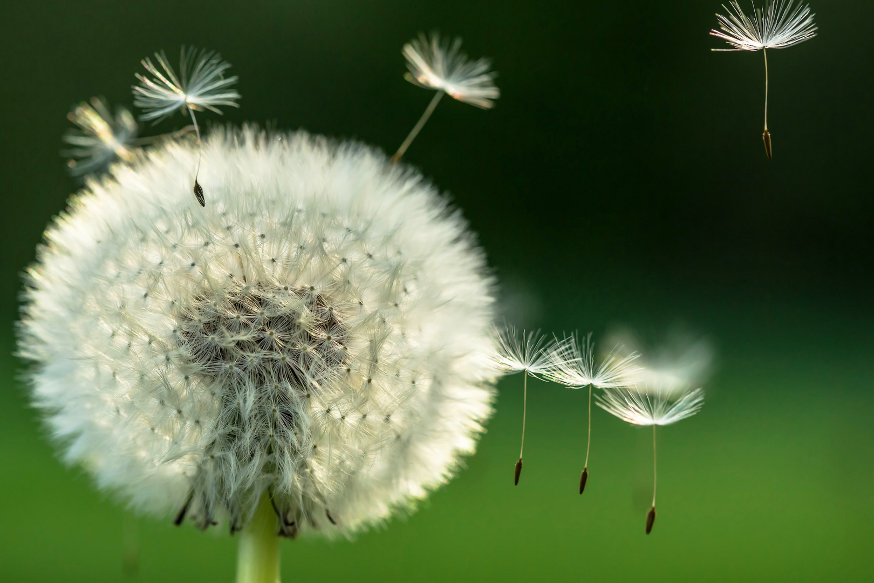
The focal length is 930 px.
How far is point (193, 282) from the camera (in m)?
0.087
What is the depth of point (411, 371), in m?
0.090
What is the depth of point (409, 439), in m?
0.091
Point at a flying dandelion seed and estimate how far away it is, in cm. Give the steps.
Location: (589, 375)
Opposite edges: (584, 490), (589, 333)
Size in the image = √((589 − 584)² + (490 − 333)²) = 157 px
Actual size ≈ 1.5 cm
Distance from the camera = focal length × actual size / size in the image = 930 × 1.5 / 157 = 8.9 cm
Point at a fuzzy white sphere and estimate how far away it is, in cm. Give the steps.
Location: (264, 331)
Opposite edges: (26, 314), (494, 356)
Size in the image = √((494 − 26)² + (356 − 314)²) = 470 px
Actual size ≈ 4.5 cm
Distance from the camera = focal length × actual size / size in the image = 930 × 4.5 / 470 = 8.9 cm
